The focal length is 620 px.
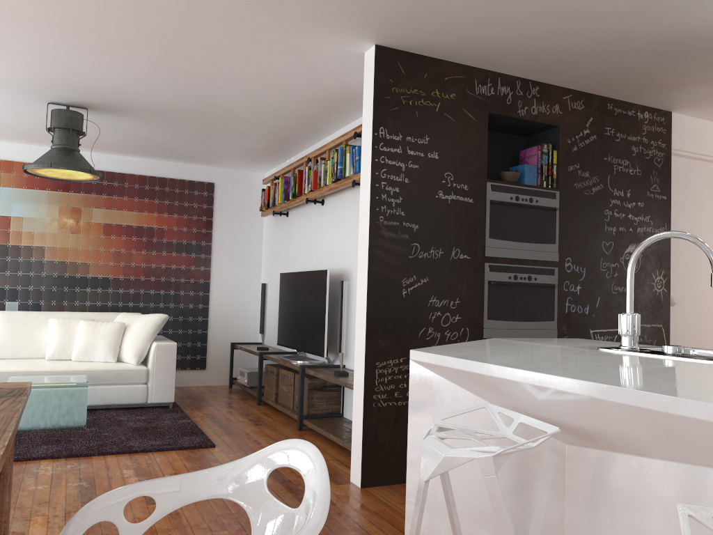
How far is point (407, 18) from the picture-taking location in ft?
10.5

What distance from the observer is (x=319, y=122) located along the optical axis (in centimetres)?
516

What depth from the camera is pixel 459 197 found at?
3752mm

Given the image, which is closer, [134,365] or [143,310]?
[134,365]

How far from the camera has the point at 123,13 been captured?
3.26 metres

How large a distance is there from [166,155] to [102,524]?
15.1 ft

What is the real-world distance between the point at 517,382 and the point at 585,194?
2.86 m

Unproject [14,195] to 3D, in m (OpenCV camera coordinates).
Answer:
(-3.46, -0.73, 6.26)

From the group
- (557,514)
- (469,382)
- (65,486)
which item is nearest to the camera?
(557,514)

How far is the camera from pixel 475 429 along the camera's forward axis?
1672 millimetres

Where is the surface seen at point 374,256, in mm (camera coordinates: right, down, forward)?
(104, -65, 3496)

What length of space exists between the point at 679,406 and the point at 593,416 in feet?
0.88

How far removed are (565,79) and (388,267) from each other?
175cm

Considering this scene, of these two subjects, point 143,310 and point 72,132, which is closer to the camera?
point 72,132

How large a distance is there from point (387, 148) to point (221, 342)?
4.24 metres

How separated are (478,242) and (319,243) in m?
2.15

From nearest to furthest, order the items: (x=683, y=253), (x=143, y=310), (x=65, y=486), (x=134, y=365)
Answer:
1. (x=65, y=486)
2. (x=683, y=253)
3. (x=134, y=365)
4. (x=143, y=310)

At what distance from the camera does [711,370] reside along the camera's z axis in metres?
1.57

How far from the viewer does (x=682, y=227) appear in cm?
473

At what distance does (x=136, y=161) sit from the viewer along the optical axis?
22.2 feet

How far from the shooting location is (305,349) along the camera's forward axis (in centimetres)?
531

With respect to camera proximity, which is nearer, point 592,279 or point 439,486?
point 439,486

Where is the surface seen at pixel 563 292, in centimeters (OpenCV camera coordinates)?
(137, 17, 408)
